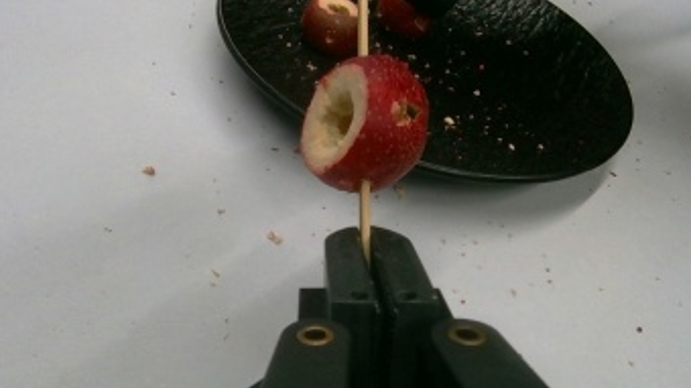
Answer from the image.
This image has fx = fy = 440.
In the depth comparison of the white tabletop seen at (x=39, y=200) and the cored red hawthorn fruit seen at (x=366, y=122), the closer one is the cored red hawthorn fruit.
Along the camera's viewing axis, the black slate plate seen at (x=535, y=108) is 22 cm out.
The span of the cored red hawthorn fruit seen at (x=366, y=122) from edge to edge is 3 cm.
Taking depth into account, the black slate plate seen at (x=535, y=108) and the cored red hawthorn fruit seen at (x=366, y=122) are 17 cm apart.
